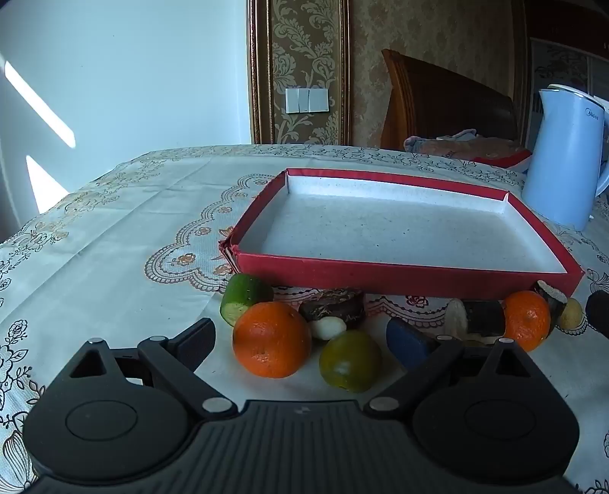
Who's closer to the camera, point x=421, y=44 or point x=277, y=125?
Point x=277, y=125
How far is point x=421, y=44 located from point x=72, y=332?
167.9 cm
Which is farther out, point x=297, y=156 or point x=142, y=70?
Point x=142, y=70
Distance of point x=72, y=332 from the lens?
16.6 cm
How far does point x=465, y=76 lie from the point of view of this shot?
132.1 cm
please estimate depth for point x=299, y=176
35.6 cm
Please give distance of point x=277, y=125 from point x=299, y=176.
64.4 cm
How far is point x=142, y=70 located from point x=465, y=76?
175.8 cm
